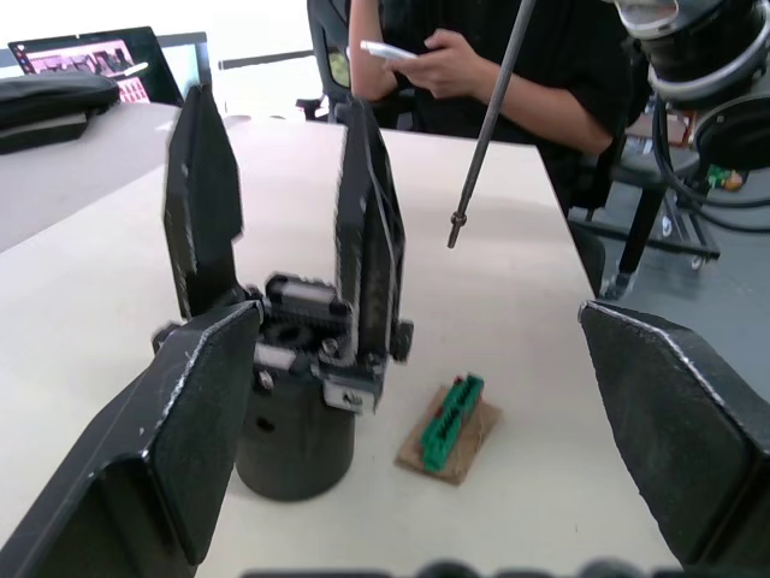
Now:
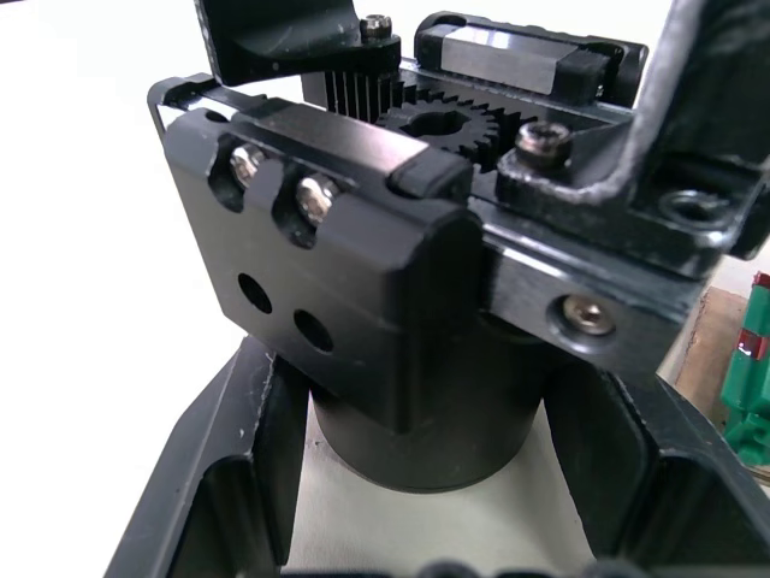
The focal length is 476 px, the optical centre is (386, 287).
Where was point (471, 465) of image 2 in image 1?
[297, 483]
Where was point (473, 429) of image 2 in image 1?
[293, 462]
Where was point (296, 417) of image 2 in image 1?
on the gripper
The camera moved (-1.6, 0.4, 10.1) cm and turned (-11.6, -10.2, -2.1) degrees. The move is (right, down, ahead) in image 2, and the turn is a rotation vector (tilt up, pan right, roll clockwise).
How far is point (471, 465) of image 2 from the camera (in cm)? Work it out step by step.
In image 1: (297, 483)
Lens distortion: small
With the camera's turn undone = (297, 483) rotated by (11.6, 10.2, 2.1) degrees = (381, 374)
Disparity in y = 374 - 465 = -91 px
Pixels from centre = 374 - 287 = 87 px
Depth = (focal length × move down - pixels from centre × move ahead) / disparity = (476 × 0.4 - 87 × 10.1) / (-91) = (190.4 - 878.7) / (-91) = -688.3 / (-91) = 7.6 cm
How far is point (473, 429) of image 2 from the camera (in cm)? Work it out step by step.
In image 1: (293, 462)
Lens distortion: small
With the camera's turn undone = (293, 462) rotated by (11.6, 10.2, 2.1) degrees = (377, 355)
Disparity in x = 377 - 473 = -96 px
Pixels from centre = 377 - 386 = -9 px
Depth = (focal length × move right - pixels from centre × move ahead) / disparity = (476 × (-1.6) - (-9) × 10.1) / (-96) = (-761.6 - (-90.9)) / (-96) = -670.7 / (-96) = 7.0 cm
